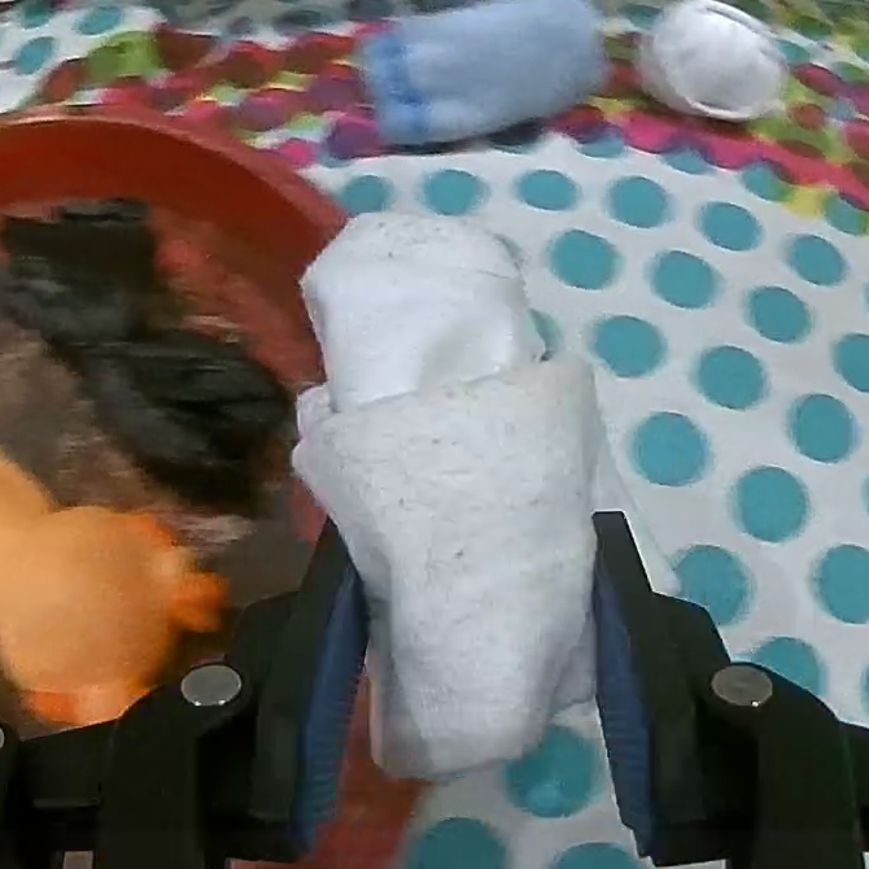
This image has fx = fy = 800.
> For the rolled white sock at x=452, y=452 to end up at the white sock ball, does it shift right or left?
right
> Must the orange toy pig go left or right to be in the horizontal centre of the picture?
right
> Compared with the orange toy pig, is the light blue sock at x=481, y=64 further right or left in the photo?
right
> In comparison to the orange toy pig, how is the white sock ball placed relative to the camera: farther or closer?
farther
